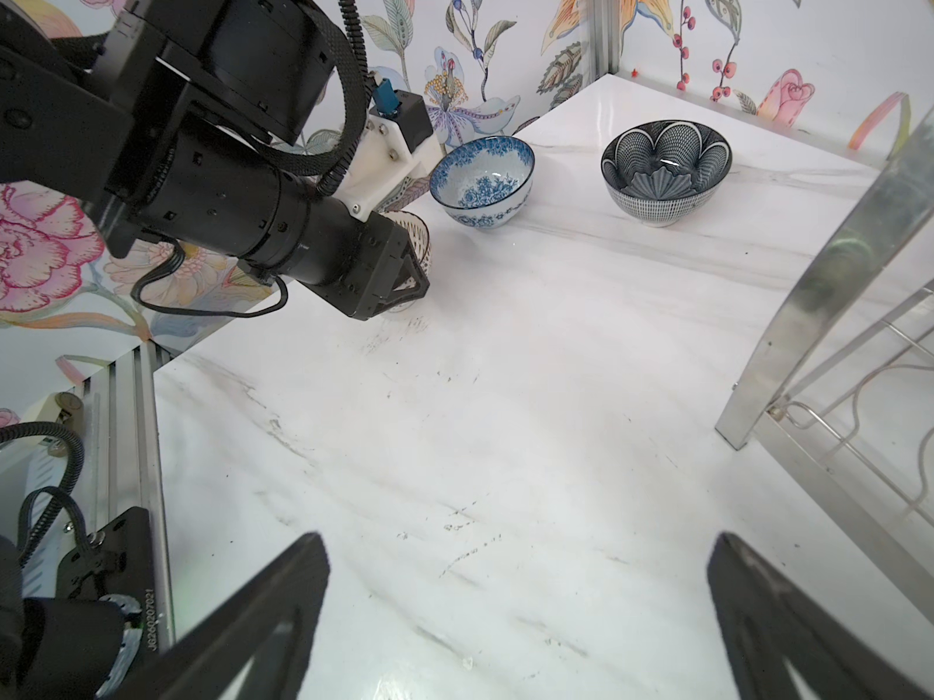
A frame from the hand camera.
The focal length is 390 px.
**Question:** Sweeping your eyes across from the right edge, would the rack at (878,242) be seen before or after the midpoint?
**Answer:** before

**Question:** Pushed sideways the short way to the frame's border, which border does the rack at (878,242) hit, left or right?
**Answer:** right

